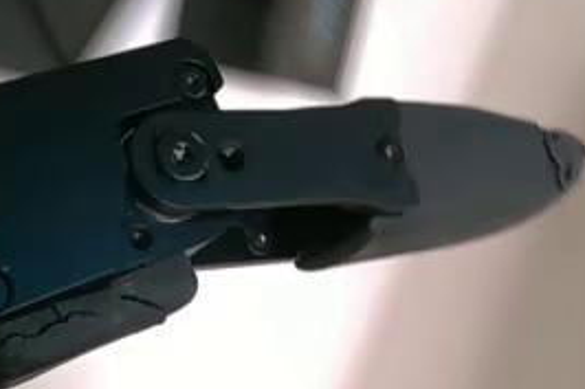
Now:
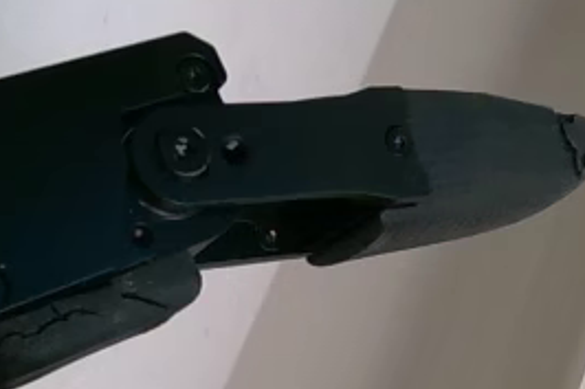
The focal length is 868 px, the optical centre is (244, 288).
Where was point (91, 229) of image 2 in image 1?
on the gripper
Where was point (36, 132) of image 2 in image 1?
on the gripper
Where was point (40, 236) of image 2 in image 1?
on the gripper
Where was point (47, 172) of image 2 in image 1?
on the gripper
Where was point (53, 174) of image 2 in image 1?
on the gripper
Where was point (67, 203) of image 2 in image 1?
on the gripper
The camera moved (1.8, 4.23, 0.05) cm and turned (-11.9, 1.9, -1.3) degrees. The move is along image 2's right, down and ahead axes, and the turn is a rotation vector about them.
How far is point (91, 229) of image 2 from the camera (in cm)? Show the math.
In image 1: it moves with the camera, so can't triangulate
Depth by eye ≈ 7.8 cm
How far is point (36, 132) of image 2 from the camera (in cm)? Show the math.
In image 1: it moves with the camera, so can't triangulate
Depth by eye ≈ 7.8 cm
